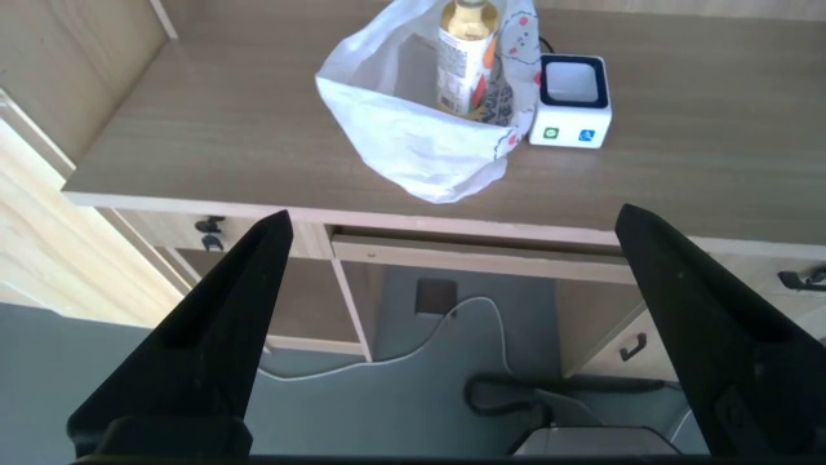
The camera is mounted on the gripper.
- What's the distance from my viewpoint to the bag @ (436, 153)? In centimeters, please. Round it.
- 47 centimetres
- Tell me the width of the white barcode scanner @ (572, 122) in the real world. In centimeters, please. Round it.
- 9 centimetres
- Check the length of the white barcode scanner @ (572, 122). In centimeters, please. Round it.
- 12 centimetres
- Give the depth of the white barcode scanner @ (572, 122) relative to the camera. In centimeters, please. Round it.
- 53 centimetres
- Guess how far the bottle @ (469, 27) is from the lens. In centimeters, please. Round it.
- 48 centimetres
